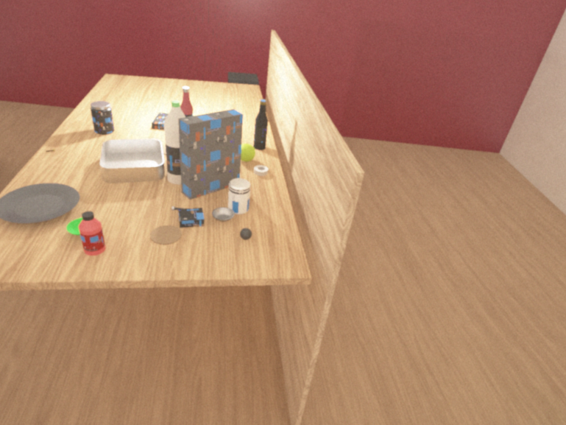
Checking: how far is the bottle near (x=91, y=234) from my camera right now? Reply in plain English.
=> The bottle near (x=91, y=234) sits about 108 centimeters away.
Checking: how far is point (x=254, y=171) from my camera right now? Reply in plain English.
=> Point (x=254, y=171) sits about 163 centimeters away.
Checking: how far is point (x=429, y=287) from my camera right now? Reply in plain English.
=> Point (x=429, y=287) sits about 252 centimeters away.
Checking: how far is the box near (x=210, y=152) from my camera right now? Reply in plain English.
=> The box near (x=210, y=152) sits about 136 centimeters away.
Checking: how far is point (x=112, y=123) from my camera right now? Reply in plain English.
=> Point (x=112, y=123) sits about 178 centimeters away.
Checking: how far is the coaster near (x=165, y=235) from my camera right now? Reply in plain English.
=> The coaster near (x=165, y=235) sits about 122 centimeters away.
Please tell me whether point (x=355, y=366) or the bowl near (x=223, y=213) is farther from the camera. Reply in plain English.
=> It's point (x=355, y=366).
